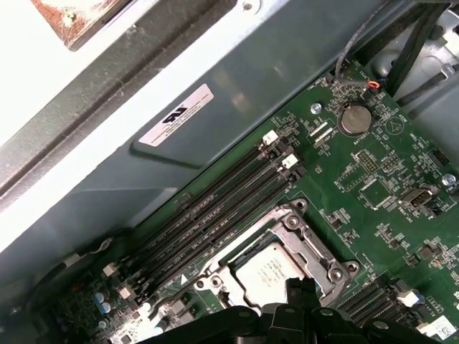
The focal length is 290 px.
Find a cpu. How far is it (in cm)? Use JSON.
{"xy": [267, 271], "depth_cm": 19.2}
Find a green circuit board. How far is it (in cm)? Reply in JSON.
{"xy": [387, 216], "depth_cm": 19.0}
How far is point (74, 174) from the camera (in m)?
0.063
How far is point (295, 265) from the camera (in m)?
0.190
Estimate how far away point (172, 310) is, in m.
0.208
